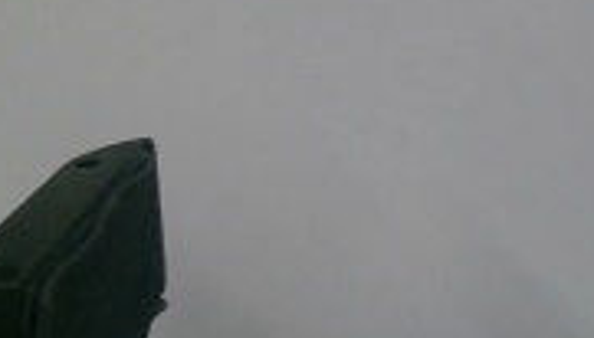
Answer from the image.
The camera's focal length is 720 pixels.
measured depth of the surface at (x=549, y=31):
23 centimetres
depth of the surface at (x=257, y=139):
18 centimetres
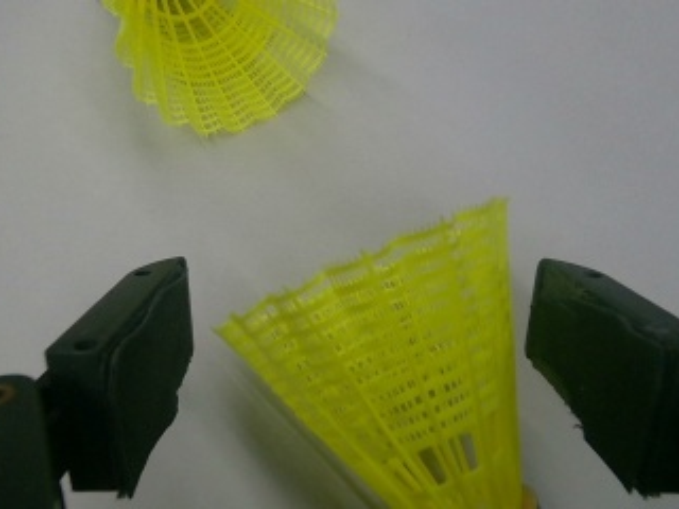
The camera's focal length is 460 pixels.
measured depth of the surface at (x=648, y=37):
18 centimetres
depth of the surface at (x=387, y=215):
14 centimetres
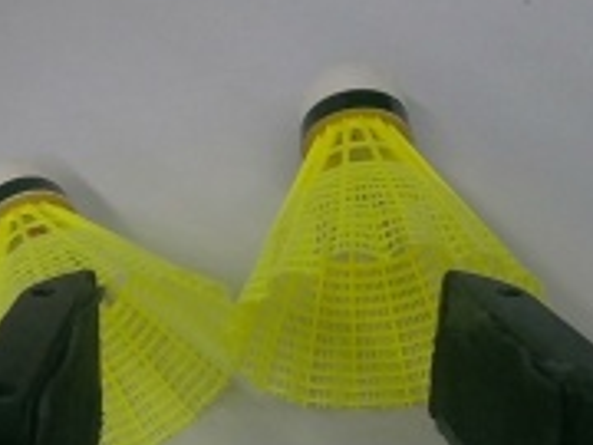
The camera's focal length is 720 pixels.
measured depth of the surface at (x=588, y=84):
21 centimetres
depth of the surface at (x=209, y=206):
20 centimetres
